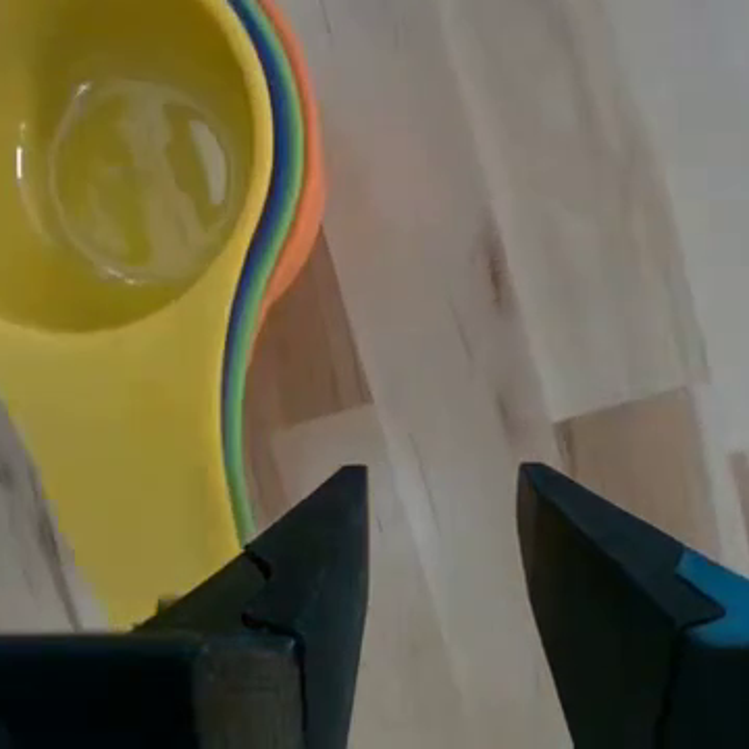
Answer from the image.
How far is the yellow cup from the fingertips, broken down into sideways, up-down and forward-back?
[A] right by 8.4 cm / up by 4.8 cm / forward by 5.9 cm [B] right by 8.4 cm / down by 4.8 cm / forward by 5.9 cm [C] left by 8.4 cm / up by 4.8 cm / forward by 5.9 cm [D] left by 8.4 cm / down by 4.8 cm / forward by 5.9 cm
C
